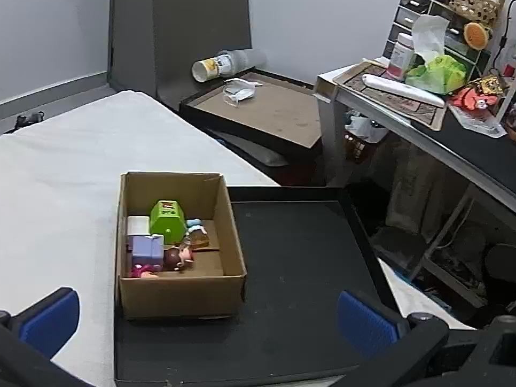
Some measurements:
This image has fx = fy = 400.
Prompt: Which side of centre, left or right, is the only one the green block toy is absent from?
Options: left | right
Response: right

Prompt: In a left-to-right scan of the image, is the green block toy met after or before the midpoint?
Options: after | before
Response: before

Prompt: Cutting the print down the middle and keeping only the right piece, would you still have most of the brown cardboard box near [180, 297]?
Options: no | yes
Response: no

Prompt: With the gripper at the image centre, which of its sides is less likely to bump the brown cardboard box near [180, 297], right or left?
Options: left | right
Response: right

